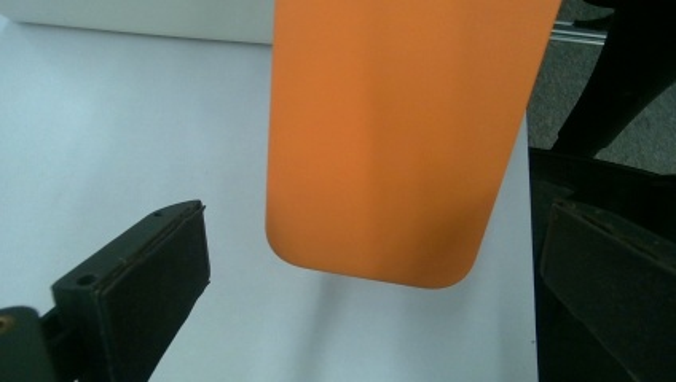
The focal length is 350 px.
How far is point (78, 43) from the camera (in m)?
0.261
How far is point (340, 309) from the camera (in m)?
0.183
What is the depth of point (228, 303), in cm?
18.6
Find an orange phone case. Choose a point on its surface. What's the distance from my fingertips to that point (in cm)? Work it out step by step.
Where the fingertips would meet: at (367, 214), depth ~ 11.4 cm
Orange phone case: at (404, 74), depth ~ 9.1 cm
Ahead = object depth - fingertip depth = 9.1 - 11.4 = -2.3 cm
Right of the fingertips ~ 0.8 cm
Down from the fingertips ~ -3.8 cm
Straight-line distance = sqrt(ahead**2 + right**2 + down**2) = sqrt((-2.3)**2 + 0.8**2 + (-3.8)**2) = 4.5 cm
